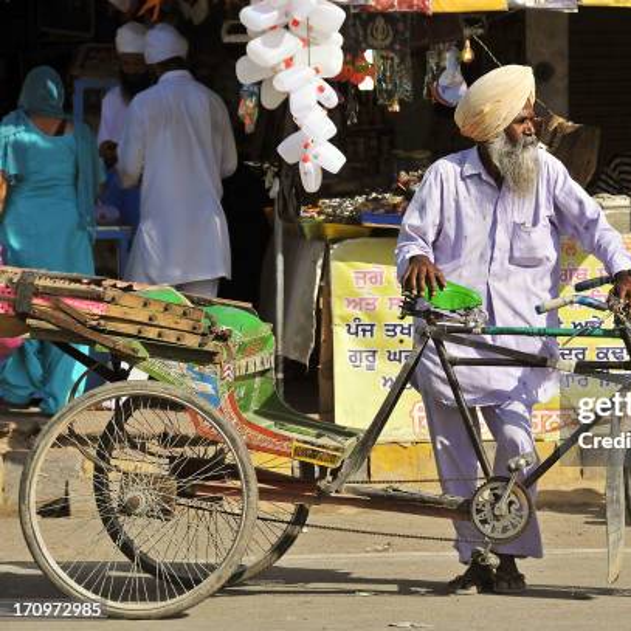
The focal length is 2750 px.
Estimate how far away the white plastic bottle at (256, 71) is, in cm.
1216.0
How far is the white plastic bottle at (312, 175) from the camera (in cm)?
1228.6
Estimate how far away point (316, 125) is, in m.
12.251
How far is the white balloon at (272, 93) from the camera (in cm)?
1235.5
